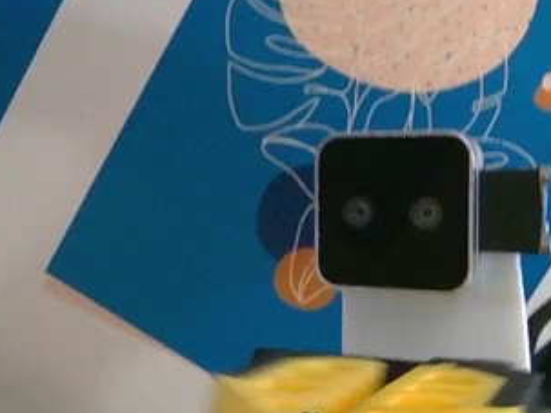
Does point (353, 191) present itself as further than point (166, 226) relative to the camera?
No

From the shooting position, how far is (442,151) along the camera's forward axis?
0.601ft

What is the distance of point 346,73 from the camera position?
66.6 centimetres

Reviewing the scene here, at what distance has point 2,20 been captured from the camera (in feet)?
2.309

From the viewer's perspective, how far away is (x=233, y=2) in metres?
0.672

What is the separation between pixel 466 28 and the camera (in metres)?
0.646

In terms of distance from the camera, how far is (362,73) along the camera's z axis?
2.176 ft

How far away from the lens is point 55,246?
72.2 cm

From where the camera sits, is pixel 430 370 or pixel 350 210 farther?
pixel 350 210

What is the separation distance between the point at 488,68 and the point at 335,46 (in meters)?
0.142

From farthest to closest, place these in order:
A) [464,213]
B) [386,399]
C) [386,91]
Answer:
[386,91] > [464,213] > [386,399]

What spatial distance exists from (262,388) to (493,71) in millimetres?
571

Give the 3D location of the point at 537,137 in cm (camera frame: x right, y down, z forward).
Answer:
(24.1, -6.3, 64.8)

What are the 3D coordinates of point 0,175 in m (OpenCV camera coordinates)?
(-0.274, -0.031, 0.722)

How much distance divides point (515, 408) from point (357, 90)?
562 millimetres

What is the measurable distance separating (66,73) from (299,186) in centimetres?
25.3

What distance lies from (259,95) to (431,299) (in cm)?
51.0

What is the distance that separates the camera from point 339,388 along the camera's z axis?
14.1cm

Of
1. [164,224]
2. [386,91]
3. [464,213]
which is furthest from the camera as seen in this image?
[164,224]

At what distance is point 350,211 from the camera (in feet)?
0.631

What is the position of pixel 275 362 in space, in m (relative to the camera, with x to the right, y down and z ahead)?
(0.000, 0.036, 0.165)

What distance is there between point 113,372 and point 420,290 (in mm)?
594

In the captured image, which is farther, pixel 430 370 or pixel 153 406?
pixel 153 406
